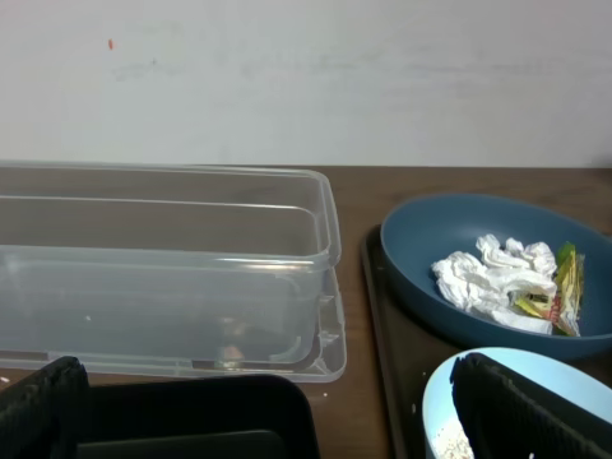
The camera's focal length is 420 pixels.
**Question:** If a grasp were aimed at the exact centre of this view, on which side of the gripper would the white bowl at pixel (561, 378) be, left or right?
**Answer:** right

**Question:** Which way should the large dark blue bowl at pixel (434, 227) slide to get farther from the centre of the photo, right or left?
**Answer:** right

